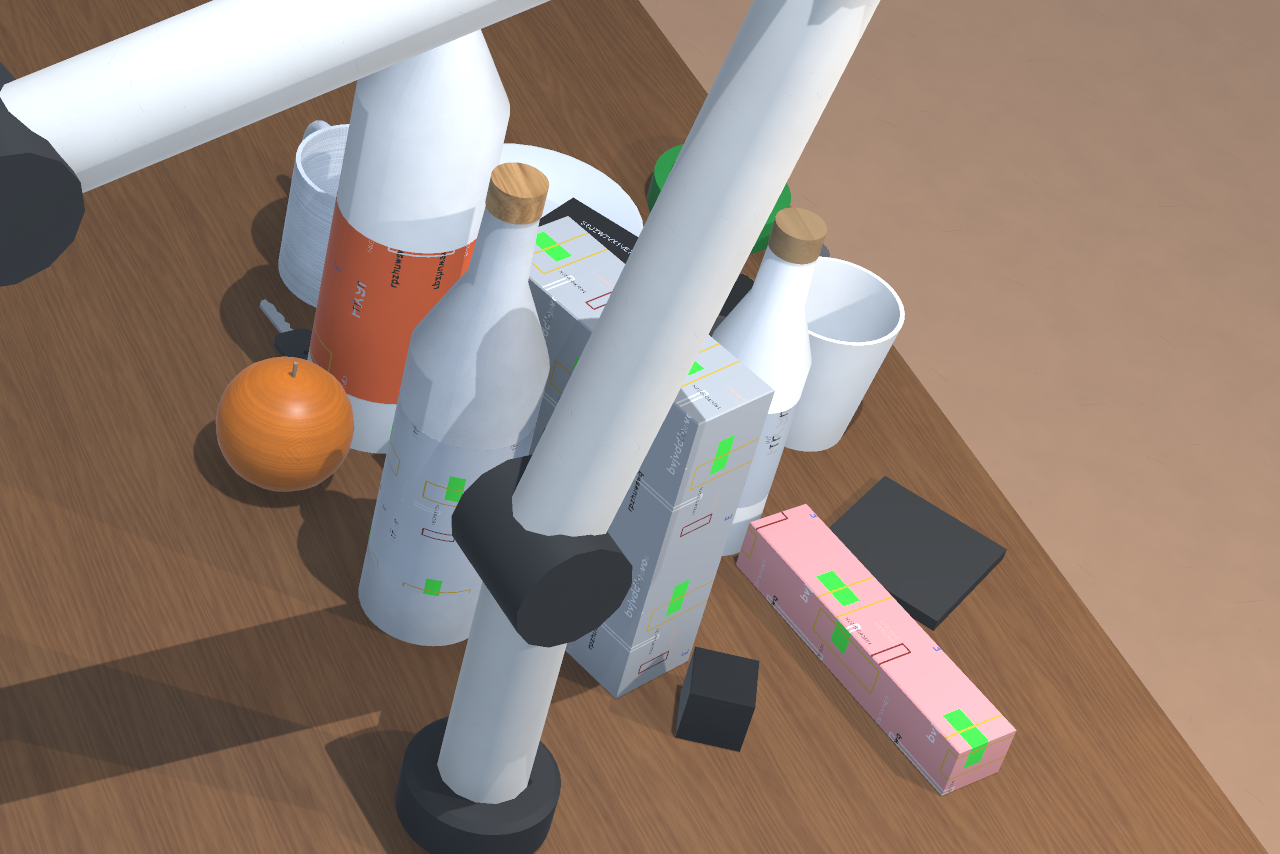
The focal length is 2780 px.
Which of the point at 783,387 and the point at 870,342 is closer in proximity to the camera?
the point at 783,387

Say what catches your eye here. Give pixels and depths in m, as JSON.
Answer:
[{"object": "box", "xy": [875, 649], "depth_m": 1.596}, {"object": "key", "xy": [287, 335], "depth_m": 1.747}]

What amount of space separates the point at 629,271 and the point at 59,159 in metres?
0.308

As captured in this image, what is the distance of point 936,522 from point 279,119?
547mm

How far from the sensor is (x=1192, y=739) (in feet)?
8.942

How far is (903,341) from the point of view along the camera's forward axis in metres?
3.116

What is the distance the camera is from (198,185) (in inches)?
72.84

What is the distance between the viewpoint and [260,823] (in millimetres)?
1450

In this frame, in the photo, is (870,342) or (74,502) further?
(870,342)

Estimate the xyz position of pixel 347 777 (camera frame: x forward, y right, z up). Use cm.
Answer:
(148.7, -15.6, -18.7)

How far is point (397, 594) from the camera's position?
5.097 ft

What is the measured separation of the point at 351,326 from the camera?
1631mm

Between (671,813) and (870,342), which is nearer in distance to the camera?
(671,813)

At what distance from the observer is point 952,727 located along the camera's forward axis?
5.123ft

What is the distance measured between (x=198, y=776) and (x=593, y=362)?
13.72 inches

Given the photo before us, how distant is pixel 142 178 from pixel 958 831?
2.305 feet

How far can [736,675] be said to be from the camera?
1555mm

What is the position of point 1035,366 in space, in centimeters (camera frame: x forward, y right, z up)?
(313.3, 44.6, 6.8)
